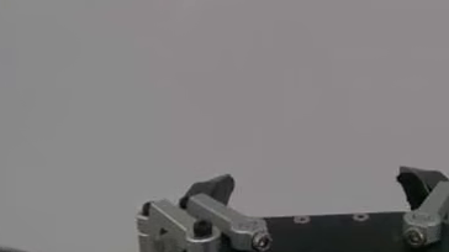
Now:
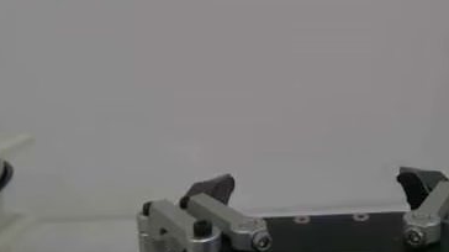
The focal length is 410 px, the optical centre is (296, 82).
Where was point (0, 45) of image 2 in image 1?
[100, 156]
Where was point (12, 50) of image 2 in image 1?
[111, 163]
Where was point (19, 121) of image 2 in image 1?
[109, 240]
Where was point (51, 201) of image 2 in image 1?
out of view
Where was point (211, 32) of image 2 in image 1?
[330, 176]
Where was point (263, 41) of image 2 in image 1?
[395, 196]
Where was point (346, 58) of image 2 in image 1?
out of view
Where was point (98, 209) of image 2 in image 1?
out of view
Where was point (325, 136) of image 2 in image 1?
out of view
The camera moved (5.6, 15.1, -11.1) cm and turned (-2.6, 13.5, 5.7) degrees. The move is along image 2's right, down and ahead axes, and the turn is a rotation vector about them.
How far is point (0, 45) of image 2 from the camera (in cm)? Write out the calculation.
Match in image 1: (100, 156)
Lens distortion: small
Corrected for the turn = (100, 156) rotated by (2.6, -13.5, -5.7) degrees = (-24, 174)
Parallax in y = 174 - 45 = 129 px
Pixels from centre = 174 - 82 = 92 px
Depth = (focal length * move down - pixels from centre * move ahead) / parallax = (410 * 15.1 - 92 * (-11.1)) / 129 = (6191 - (-1021.2)) / 129 = 7212.2 / 129 = 55.9 cm
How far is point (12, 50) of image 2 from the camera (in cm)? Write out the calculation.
Match in image 1: (111, 163)
Lens distortion: small
Corrected for the turn = (111, 163) rotated by (2.6, -13.5, -5.7) degrees = (-9, 180)
Parallax in y = 180 - 50 = 130 px
Pixels from centre = 180 - 82 = 98 px
Depth = (focal length * move down - pixels from centre * move ahead) / parallax = (410 * 15.1 - 98 * (-11.1)) / 130 = (6191 - (-1087.8)) / 130 = 7278.8 / 130 = 56.0 cm
